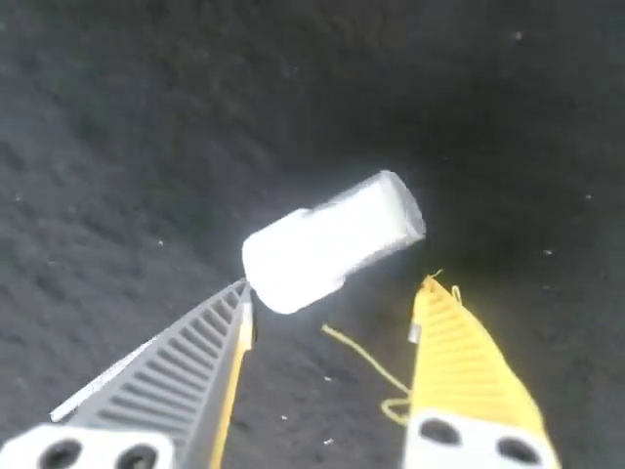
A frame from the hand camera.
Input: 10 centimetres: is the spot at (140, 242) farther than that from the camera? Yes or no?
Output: yes
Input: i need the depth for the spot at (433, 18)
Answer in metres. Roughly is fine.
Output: Maybe 0.11 metres.
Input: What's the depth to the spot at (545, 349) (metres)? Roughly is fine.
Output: 0.14 metres or so.
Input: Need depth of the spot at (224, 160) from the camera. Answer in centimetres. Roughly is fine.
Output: 12 centimetres, roughly.
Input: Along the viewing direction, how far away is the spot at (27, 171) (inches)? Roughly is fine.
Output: That's 5 inches.
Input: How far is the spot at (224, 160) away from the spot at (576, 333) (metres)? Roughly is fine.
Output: Close to 0.12 metres.
